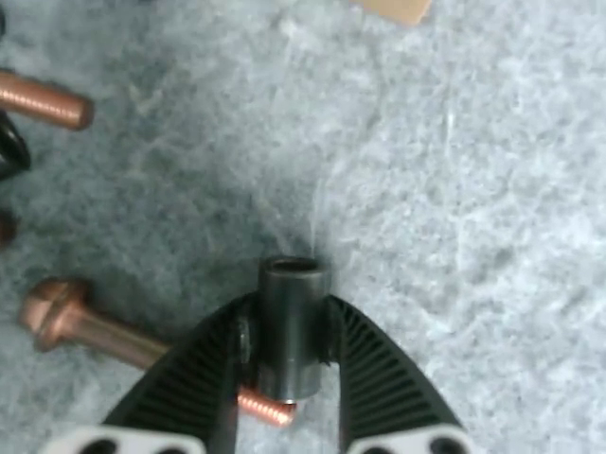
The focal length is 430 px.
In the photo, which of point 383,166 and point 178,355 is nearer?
point 178,355

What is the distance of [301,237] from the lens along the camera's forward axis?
0.12 metres

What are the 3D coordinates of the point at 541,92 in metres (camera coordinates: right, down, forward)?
(0.066, -0.040, 0.126)

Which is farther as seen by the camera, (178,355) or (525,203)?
(525,203)

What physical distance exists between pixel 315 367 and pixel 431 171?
0.208ft

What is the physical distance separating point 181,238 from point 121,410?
53 millimetres

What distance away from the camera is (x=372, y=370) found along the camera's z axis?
0.09 metres

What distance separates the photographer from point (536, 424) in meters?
0.12

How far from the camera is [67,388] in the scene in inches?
4.65

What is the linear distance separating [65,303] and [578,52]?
158mm

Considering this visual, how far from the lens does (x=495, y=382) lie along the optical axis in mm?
123

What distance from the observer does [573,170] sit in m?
0.13

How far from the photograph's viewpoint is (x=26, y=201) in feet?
0.39

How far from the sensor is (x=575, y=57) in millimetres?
126

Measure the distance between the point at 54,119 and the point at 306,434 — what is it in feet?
0.36

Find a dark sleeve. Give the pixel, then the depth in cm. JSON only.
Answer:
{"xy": [294, 283], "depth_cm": 10.2}

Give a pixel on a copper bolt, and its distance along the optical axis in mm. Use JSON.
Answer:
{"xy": [114, 334], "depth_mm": 110}

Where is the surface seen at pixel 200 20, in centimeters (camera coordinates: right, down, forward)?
(-3.2, -5.9, 12.1)
